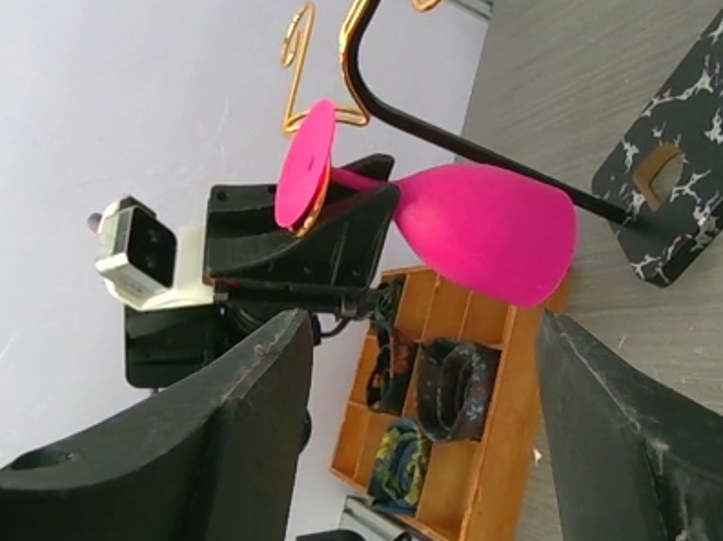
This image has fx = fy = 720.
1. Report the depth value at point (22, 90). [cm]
around 83.2 cm
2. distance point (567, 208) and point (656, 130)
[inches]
around 6.7 in
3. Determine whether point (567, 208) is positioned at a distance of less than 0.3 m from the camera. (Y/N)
N
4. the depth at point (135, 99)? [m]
around 0.871 m
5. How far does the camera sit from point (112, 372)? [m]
around 0.842 m
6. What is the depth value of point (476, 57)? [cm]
around 103.9 cm
